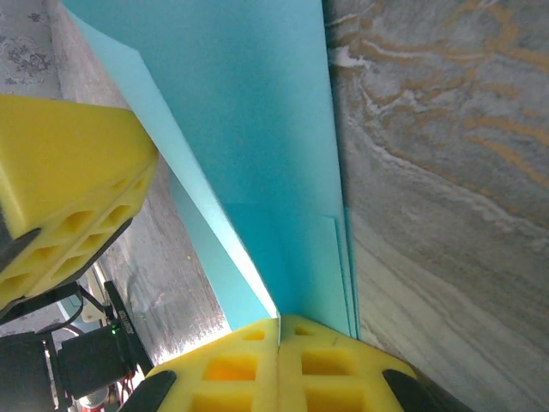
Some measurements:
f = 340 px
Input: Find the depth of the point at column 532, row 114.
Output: about 4.2 centimeters
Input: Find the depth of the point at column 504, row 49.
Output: about 4.3 centimeters
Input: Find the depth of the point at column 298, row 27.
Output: about 6.9 centimeters
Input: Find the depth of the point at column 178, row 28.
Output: about 8.3 centimeters
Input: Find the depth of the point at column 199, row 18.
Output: about 8.1 centimeters
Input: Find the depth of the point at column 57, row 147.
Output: about 8.0 centimeters
